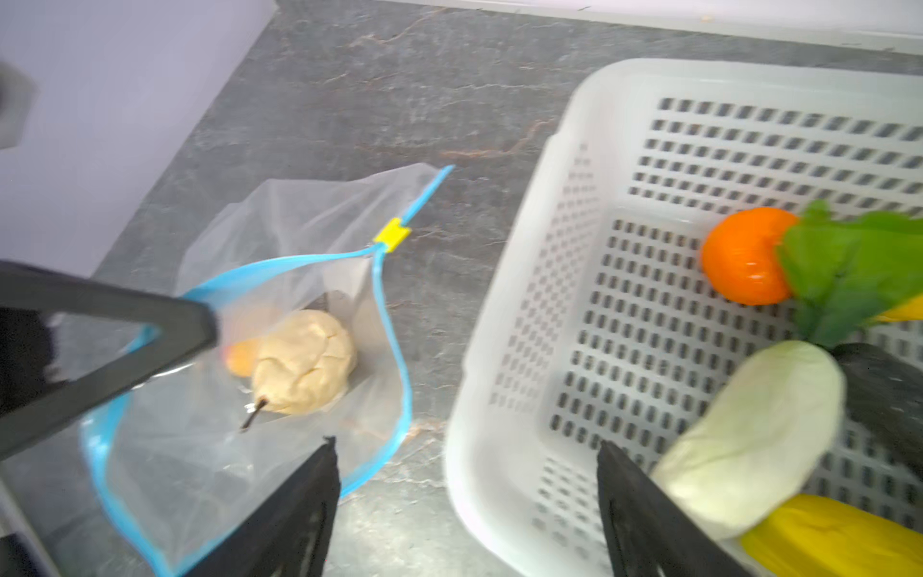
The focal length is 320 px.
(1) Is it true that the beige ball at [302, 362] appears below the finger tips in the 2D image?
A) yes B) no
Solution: B
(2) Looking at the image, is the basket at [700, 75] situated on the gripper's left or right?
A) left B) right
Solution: B
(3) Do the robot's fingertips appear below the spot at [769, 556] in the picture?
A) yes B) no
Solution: B
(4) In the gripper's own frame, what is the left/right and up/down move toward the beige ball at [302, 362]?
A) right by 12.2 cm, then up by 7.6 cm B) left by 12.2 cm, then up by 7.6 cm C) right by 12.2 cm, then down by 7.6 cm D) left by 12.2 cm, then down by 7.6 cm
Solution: D
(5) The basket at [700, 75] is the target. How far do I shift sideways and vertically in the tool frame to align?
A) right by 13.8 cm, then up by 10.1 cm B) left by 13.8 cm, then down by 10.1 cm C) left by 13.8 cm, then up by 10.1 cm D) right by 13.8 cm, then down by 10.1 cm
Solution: A
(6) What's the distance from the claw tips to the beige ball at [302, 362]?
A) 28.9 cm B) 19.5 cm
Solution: B
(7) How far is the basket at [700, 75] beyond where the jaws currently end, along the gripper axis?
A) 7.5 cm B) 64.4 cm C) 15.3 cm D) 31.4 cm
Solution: C
